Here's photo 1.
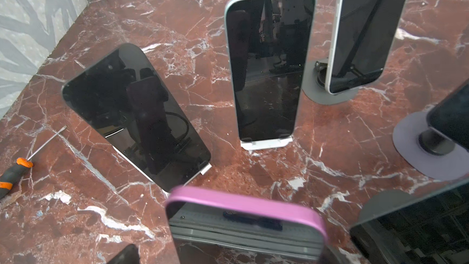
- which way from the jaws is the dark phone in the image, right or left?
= left
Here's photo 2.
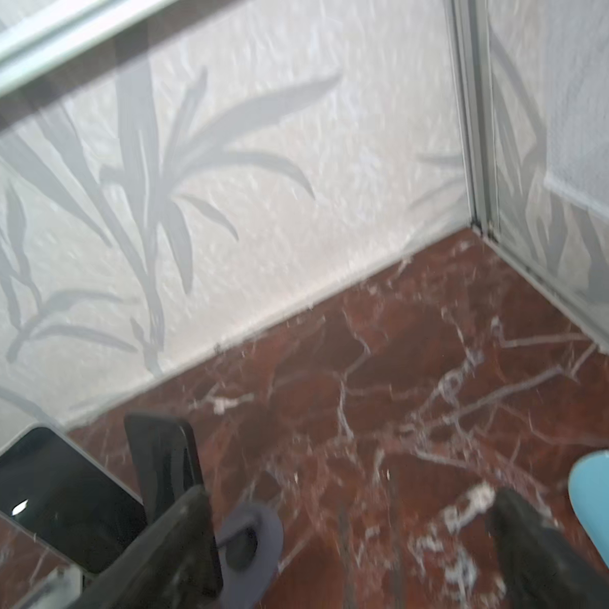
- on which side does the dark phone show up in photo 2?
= left
